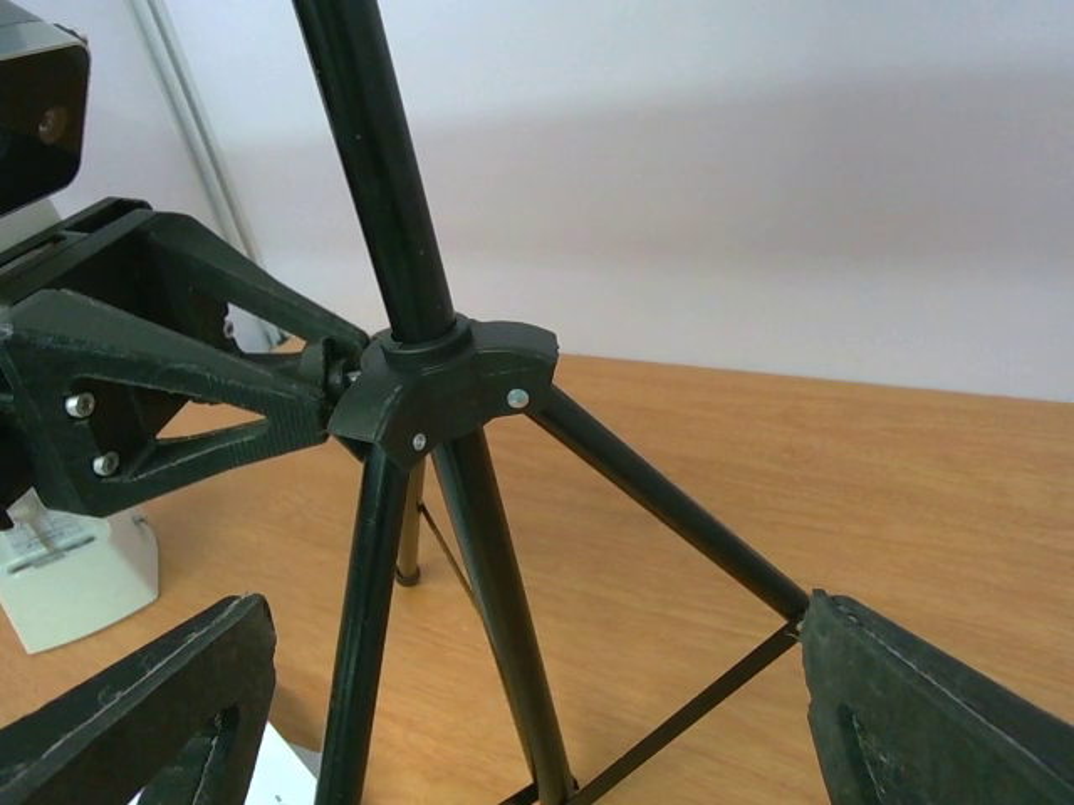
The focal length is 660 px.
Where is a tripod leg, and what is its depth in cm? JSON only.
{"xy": [464, 462], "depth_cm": 20.8}
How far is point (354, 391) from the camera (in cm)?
18.6
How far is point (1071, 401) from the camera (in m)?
0.53
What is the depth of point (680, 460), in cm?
55.5
